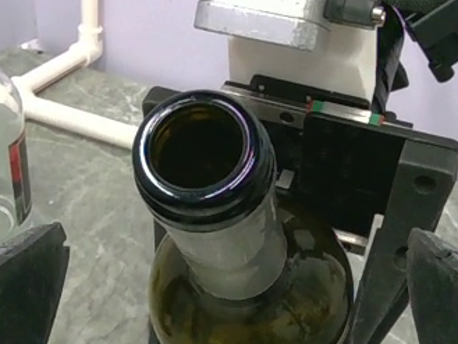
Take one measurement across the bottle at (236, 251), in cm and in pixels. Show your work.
Physical size ≈ 6.8 cm
Edges: (153, 261), (337, 240)
Size in the image = √((337 − 153)² + (261 − 240)²) = 185 px
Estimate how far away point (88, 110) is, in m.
0.732
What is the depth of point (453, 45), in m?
0.289
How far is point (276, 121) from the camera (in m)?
0.247
